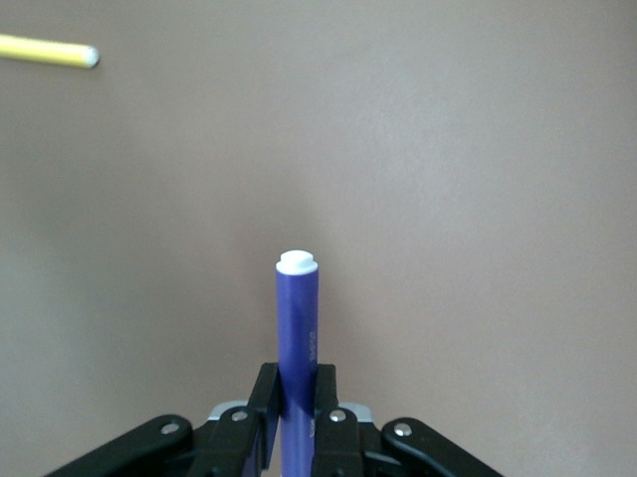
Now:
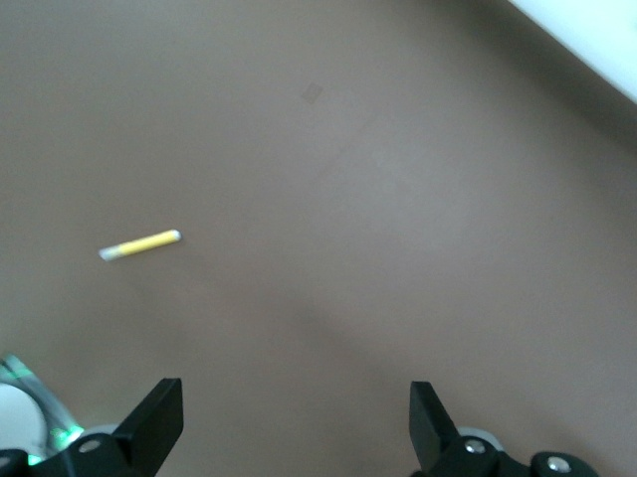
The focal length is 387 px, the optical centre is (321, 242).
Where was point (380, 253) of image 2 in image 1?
[378, 210]
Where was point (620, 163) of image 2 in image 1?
out of view
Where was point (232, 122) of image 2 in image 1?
out of view
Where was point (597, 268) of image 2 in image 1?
out of view
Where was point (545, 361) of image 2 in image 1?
[527, 438]
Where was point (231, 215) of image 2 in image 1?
[182, 60]
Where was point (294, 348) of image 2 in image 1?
[202, 291]
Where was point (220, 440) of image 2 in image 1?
[57, 371]
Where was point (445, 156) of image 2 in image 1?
[535, 107]
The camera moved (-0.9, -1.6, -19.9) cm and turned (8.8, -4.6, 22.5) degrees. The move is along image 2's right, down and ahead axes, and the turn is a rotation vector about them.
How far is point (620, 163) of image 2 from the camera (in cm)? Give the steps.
In image 1: out of view, so can't triangulate
Estimated depth ~ 51.5 cm
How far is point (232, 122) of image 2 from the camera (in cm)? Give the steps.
In image 1: out of view, so can't triangulate
Estimated depth ~ 58.6 cm
